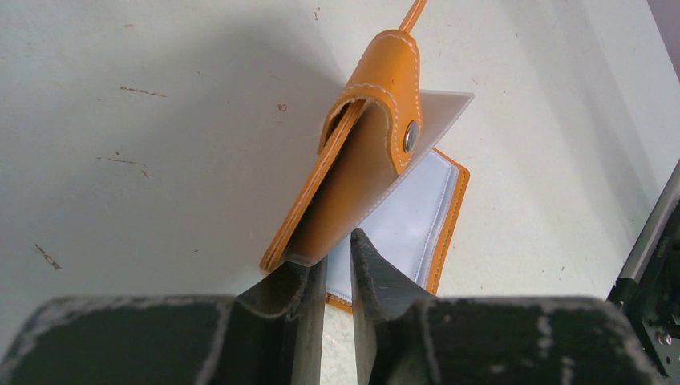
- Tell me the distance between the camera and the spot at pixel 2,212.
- about 10.9 cm
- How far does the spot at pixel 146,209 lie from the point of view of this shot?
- about 12.9 cm
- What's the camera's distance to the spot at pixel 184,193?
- about 13.6 cm
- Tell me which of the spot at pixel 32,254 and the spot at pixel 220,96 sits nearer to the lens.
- the spot at pixel 32,254
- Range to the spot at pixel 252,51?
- about 15.8 cm
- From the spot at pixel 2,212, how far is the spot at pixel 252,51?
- about 11.0 cm
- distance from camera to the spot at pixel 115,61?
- about 13.0 cm
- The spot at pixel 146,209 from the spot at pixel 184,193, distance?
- about 1.5 cm
